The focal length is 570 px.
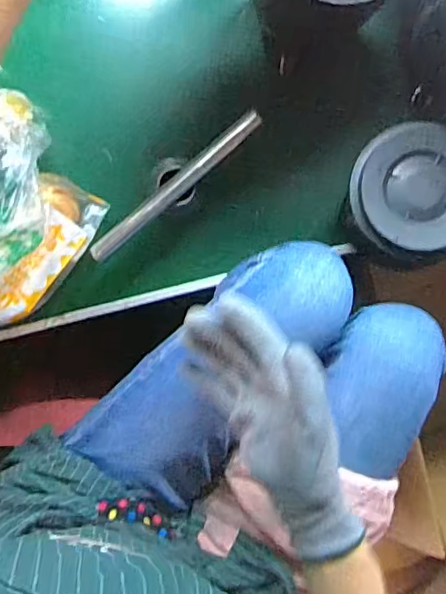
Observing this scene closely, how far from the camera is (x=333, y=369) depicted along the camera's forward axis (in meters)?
0.531

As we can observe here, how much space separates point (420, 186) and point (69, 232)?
337 millimetres

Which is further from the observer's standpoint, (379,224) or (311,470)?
(379,224)

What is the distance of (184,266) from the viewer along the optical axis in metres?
0.632

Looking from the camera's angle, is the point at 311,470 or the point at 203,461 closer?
the point at 311,470

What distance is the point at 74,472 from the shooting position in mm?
549

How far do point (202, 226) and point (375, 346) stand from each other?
0.229 m

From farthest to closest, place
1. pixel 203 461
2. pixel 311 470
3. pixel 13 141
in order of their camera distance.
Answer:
pixel 203 461, pixel 13 141, pixel 311 470

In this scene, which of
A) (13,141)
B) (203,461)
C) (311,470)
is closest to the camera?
(311,470)

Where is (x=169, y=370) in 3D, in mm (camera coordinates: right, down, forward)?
(-50, 69, 533)

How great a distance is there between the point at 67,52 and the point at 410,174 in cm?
36.8

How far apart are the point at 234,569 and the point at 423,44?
1.787ft

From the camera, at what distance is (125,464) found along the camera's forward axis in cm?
55.0

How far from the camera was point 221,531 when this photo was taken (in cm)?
61.0

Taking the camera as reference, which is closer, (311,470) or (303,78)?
(311,470)

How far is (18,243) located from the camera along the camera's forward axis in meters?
0.498

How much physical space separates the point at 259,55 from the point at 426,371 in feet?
1.166

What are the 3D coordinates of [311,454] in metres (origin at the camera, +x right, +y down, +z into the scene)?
(0.060, 0.106, 0.383)

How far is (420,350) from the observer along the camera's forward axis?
0.508m

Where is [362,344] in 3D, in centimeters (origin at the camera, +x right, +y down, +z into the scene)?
(12.8, 4.4, 52.0)

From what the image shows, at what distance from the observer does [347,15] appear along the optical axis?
1.804ft

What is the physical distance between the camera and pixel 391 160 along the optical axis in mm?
502

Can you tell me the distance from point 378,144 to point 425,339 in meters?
0.181
